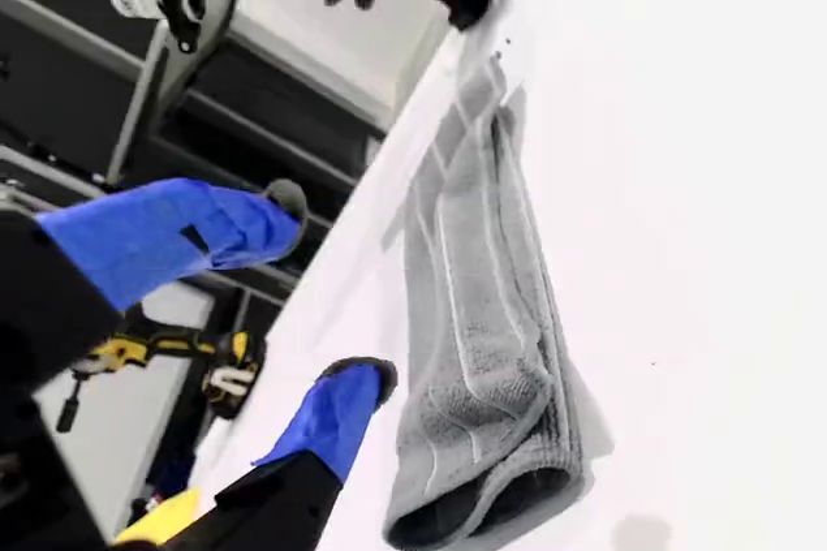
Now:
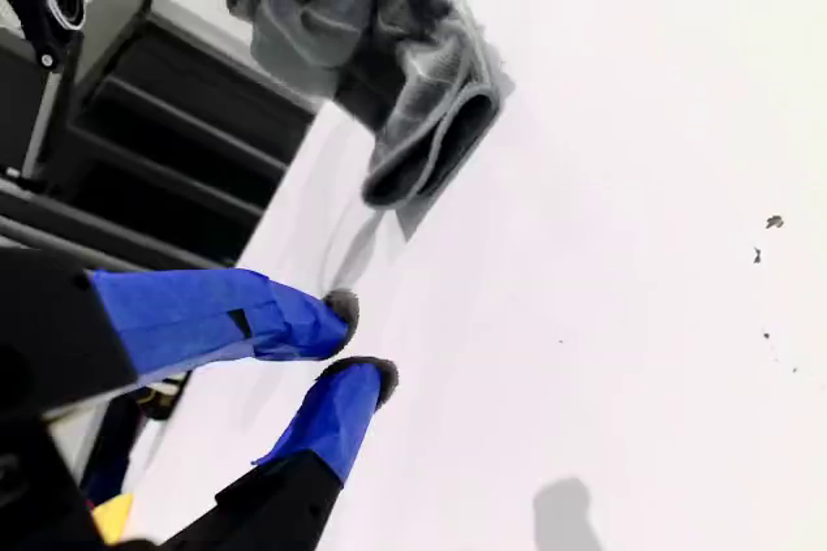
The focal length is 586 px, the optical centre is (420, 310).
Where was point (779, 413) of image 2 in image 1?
out of view
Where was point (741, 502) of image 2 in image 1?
out of view
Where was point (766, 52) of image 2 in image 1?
out of view
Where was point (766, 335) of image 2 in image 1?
out of view
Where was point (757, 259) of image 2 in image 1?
out of view
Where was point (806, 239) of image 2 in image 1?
out of view
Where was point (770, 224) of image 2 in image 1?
out of view
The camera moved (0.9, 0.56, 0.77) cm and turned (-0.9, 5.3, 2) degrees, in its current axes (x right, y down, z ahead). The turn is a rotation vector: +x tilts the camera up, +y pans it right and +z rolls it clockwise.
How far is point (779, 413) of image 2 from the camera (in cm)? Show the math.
In image 1: out of view, so can't triangulate
Depth by eye ≈ 11.7 cm
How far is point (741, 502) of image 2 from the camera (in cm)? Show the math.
In image 1: out of view, so can't triangulate
Depth by eye ≈ 11.7 cm
